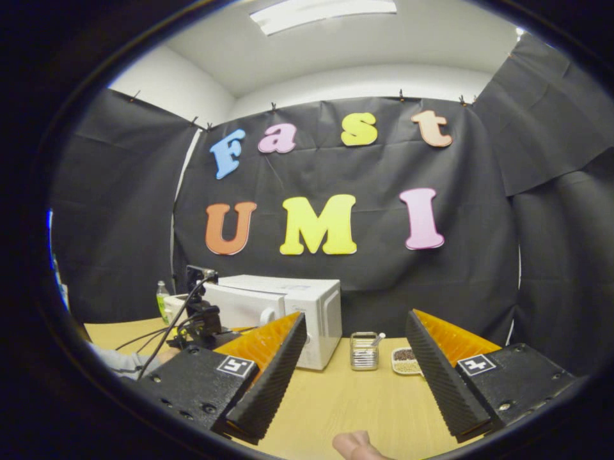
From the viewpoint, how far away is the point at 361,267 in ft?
2.546

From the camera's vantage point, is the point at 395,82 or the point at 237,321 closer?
the point at 237,321

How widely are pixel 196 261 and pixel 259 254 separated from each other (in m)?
0.401

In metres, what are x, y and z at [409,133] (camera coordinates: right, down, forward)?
(0.474, -0.548, 0.808)

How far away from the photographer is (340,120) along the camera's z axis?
36.73 inches

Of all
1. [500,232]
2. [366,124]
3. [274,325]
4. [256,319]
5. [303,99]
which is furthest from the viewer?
[303,99]

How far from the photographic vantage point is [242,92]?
70.21 inches

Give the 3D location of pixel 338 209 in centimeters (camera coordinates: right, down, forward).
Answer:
(13.2, -9.9, 86.7)

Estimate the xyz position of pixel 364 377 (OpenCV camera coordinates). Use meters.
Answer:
(0.117, 0.414, 0.362)

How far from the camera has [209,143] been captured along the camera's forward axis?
117.9cm

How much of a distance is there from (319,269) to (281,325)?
0.724m

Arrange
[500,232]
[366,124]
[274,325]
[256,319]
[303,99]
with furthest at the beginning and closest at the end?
[303,99] > [366,124] > [500,232] > [256,319] > [274,325]

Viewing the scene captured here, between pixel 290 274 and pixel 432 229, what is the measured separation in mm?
627

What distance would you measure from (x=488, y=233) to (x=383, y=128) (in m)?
0.761

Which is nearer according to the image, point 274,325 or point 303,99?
point 274,325

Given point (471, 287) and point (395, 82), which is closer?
point (471, 287)

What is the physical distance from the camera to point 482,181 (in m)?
0.639

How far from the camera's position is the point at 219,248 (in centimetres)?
97.5

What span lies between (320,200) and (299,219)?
13.5 cm

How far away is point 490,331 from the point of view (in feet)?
1.692

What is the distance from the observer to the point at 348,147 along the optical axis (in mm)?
908

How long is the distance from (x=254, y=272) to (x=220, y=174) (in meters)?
0.668

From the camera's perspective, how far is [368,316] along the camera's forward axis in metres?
0.727
